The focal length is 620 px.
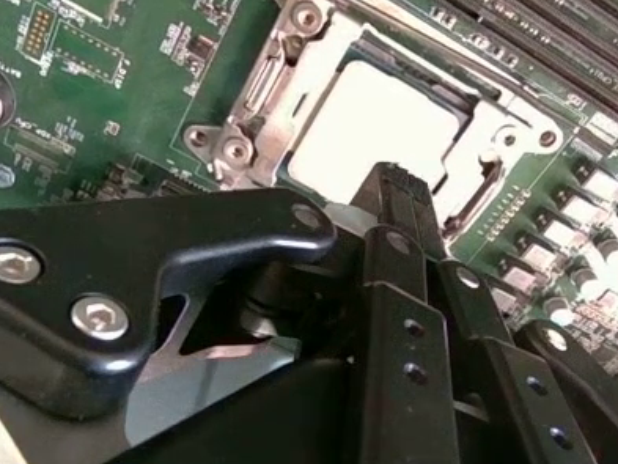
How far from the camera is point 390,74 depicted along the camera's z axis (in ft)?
0.590

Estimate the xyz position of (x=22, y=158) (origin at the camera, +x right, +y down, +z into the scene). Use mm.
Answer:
(-94, -24, 209)

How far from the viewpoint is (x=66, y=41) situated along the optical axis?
189 mm

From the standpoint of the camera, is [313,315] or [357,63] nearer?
[313,315]

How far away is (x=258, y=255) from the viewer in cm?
10.4

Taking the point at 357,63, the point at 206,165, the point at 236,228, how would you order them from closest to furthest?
the point at 236,228, the point at 357,63, the point at 206,165

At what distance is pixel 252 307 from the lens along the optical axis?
112 mm

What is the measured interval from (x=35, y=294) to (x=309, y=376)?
0.036 m

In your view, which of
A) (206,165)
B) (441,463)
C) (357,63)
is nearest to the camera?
(441,463)

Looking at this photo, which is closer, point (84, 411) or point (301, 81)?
point (84, 411)

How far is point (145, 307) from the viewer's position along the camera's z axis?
79mm

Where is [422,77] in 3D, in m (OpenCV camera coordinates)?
(0.033, -0.045, 0.183)

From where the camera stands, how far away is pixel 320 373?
86 mm

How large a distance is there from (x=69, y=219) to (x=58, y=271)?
0.012m

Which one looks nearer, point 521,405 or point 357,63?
point 521,405

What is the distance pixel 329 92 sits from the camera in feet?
0.597

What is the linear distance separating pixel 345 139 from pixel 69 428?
0.132 m

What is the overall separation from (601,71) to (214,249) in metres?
0.137

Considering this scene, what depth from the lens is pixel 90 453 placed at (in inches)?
2.73

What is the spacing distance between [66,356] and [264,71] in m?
0.129

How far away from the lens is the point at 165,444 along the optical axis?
0.066m

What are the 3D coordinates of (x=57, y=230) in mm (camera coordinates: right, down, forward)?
(-34, 0, 85)
